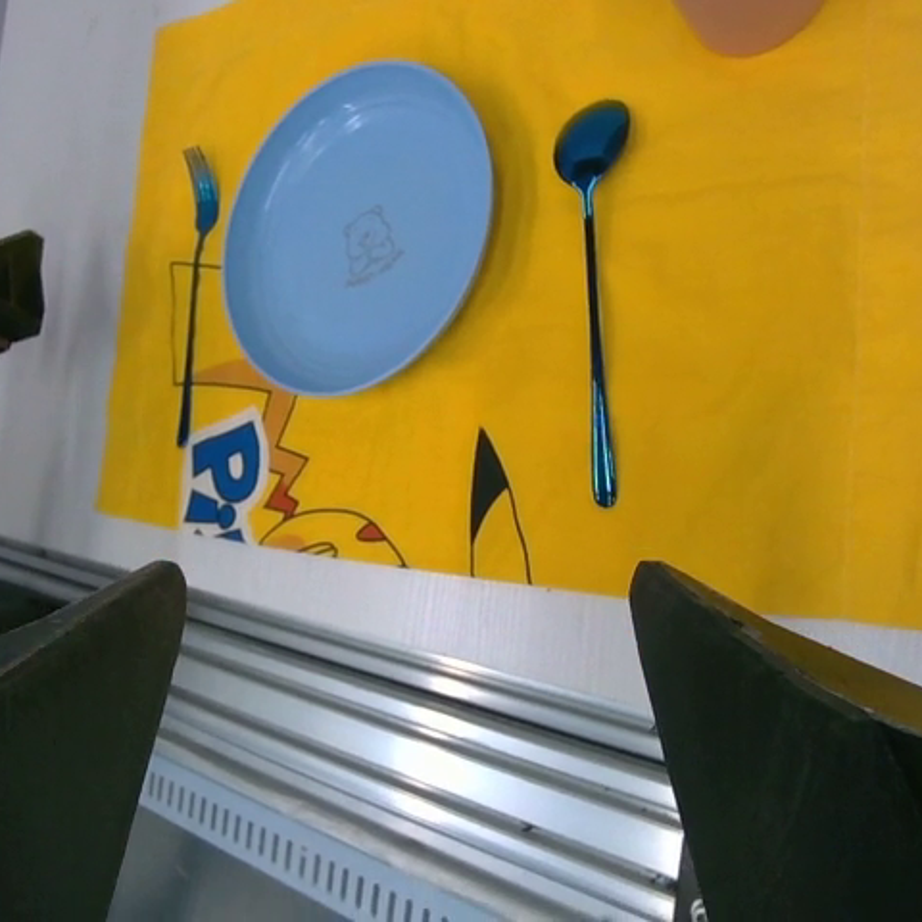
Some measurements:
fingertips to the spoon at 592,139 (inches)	12.0
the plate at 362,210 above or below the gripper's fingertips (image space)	above
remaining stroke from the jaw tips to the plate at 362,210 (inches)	13.3
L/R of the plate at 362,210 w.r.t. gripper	left
